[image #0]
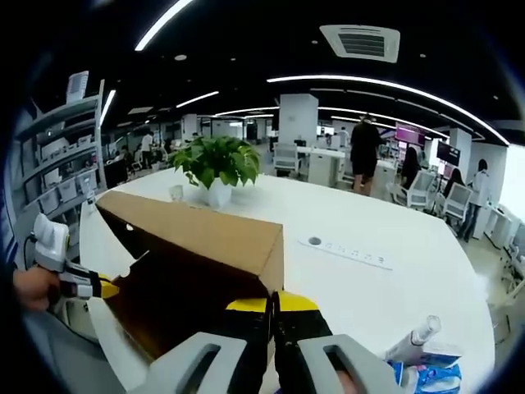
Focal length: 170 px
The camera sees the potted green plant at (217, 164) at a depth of 2 feet.
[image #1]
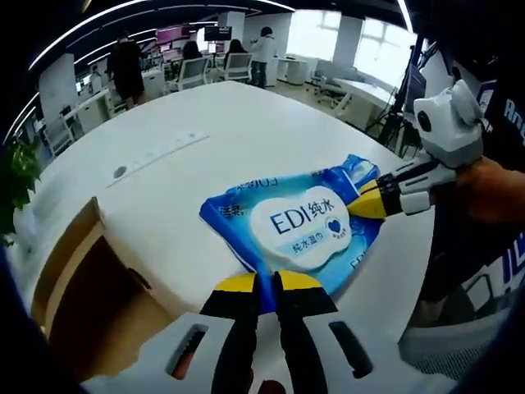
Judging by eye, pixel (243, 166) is 1 foot from the camera.
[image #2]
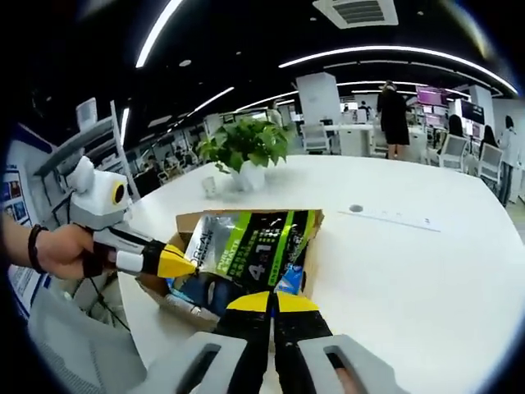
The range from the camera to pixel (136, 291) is 1 foot.
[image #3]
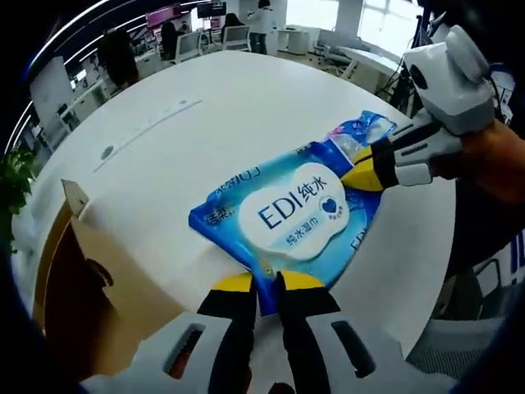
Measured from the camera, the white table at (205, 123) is 1 foot away.
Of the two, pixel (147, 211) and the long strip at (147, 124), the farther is the long strip at (147, 124).
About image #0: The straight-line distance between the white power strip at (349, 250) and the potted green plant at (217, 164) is 2 feet.
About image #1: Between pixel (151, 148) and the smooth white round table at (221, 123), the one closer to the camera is pixel (151, 148).
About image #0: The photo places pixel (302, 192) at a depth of 3 feet.
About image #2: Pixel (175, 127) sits 16 feet from the camera.
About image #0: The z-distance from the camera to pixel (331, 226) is 2 feet.
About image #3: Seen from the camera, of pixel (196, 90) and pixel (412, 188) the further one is pixel (196, 90).
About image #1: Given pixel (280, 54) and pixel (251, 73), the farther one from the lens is pixel (280, 54).
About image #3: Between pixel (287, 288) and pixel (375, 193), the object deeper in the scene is pixel (375, 193).
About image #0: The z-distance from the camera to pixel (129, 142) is 13 feet.
